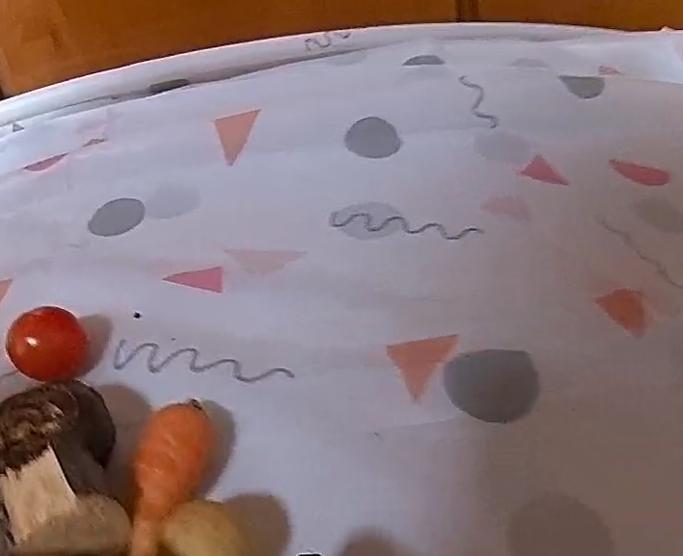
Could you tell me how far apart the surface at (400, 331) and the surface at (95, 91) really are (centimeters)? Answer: They're about 33.6 centimeters apart.
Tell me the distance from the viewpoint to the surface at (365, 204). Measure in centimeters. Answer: That's 27.6 centimeters.
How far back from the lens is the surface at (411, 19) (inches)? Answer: I'd say 17.6 inches.
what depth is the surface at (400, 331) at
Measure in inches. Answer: The depth is 8.0 inches.
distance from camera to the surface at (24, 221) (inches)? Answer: Roughly 11.5 inches.
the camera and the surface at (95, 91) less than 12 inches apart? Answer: no
